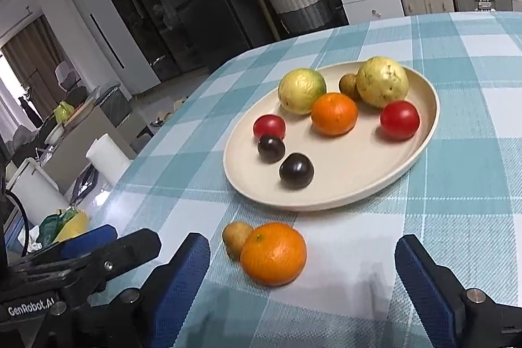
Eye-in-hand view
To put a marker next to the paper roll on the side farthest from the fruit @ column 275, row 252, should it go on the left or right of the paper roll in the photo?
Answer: left
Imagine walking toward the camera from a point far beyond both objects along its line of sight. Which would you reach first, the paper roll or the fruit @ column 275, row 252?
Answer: the paper roll
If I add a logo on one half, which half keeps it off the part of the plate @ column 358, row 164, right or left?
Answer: left
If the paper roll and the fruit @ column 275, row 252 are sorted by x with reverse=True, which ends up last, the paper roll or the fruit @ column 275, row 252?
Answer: the paper roll
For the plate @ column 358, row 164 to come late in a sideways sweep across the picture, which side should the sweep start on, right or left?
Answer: left
